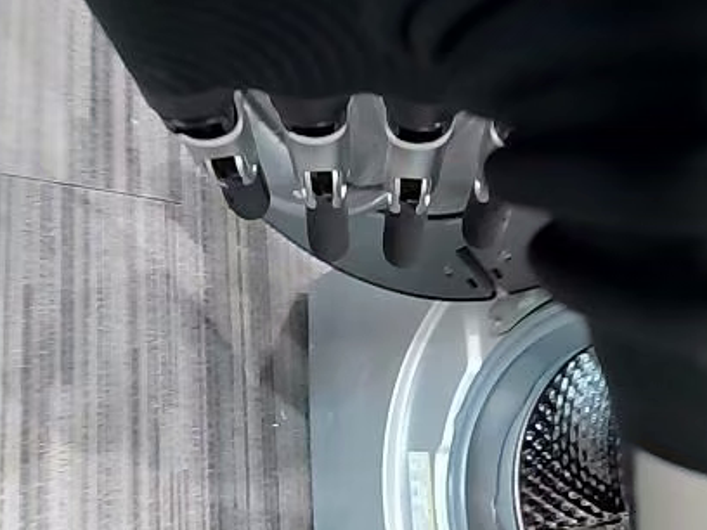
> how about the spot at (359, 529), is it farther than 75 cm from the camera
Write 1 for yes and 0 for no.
0
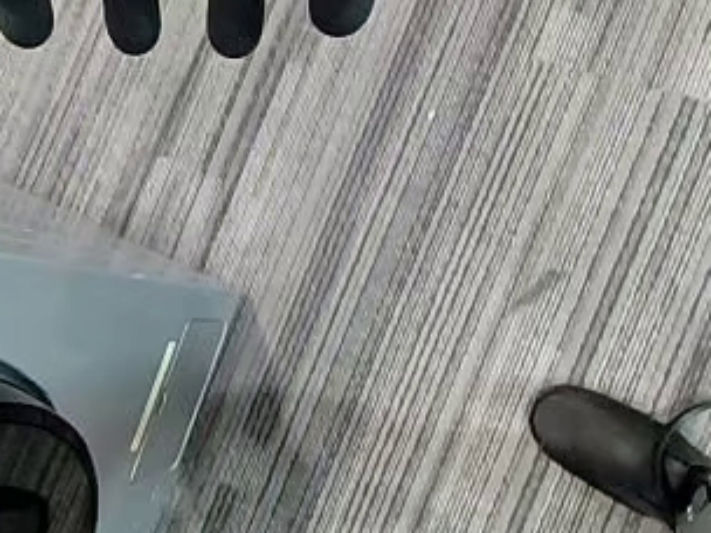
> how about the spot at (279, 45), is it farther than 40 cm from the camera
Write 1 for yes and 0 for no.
1
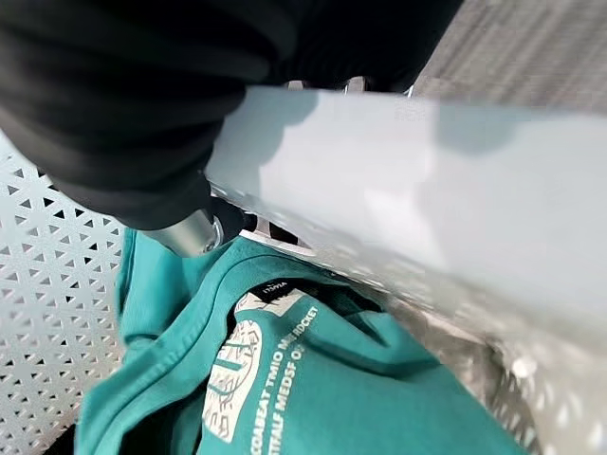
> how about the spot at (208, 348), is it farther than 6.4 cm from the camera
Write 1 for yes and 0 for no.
1
